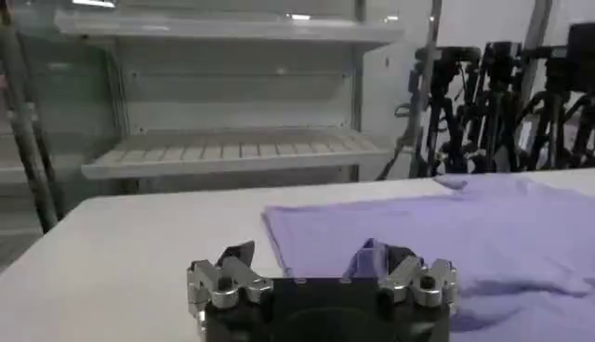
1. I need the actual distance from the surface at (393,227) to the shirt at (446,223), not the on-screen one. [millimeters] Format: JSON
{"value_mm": 79}
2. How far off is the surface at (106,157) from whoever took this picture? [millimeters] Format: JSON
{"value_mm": 903}
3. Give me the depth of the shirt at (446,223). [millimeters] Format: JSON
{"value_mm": 430}
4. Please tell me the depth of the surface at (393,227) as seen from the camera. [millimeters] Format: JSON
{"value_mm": 419}
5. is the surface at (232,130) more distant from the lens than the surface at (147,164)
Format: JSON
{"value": true}
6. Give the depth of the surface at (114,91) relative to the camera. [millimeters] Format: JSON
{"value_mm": 1084}
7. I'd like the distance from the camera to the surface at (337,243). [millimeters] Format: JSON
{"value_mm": 378}
